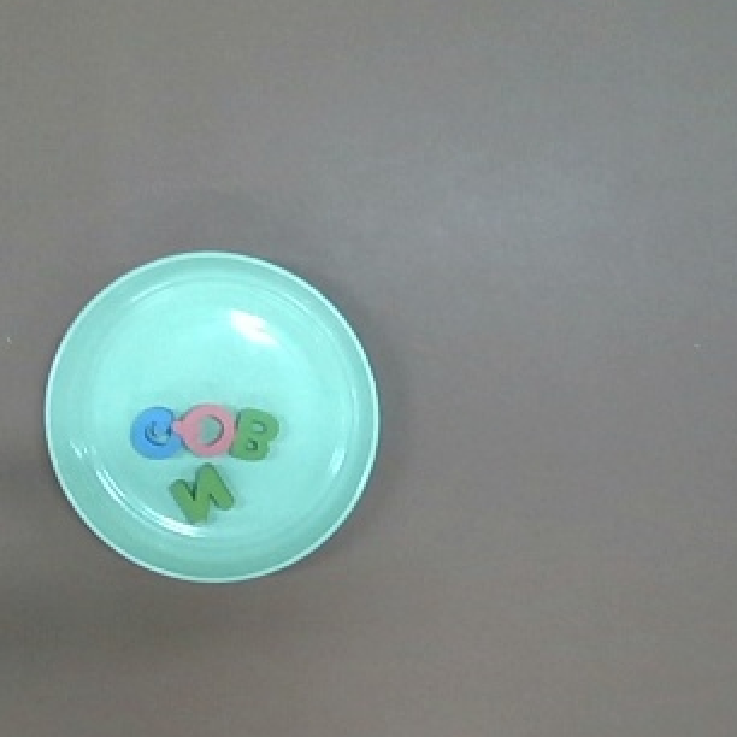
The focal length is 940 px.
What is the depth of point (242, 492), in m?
0.586
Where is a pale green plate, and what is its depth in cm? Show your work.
Pixel: (227, 331)
Opposite edges: (46, 417), (376, 417)
Size in the image = 376 − 46 = 330 px
True size ≈ 19.8 cm
Distance from the camera = focal length × true size ÷ size in the image = 940 × 19.8 ÷ 330 = 56.4 cm
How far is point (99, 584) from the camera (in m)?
0.596
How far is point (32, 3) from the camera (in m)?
0.534
